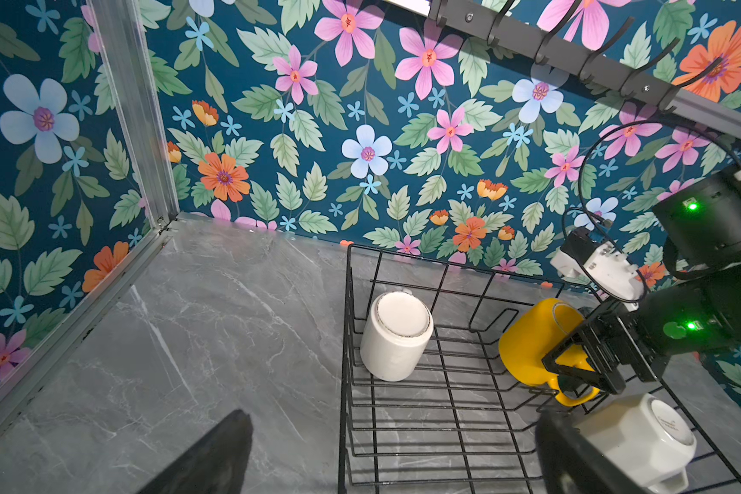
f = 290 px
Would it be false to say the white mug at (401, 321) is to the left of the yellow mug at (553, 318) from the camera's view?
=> no
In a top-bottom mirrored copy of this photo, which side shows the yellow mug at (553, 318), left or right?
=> right
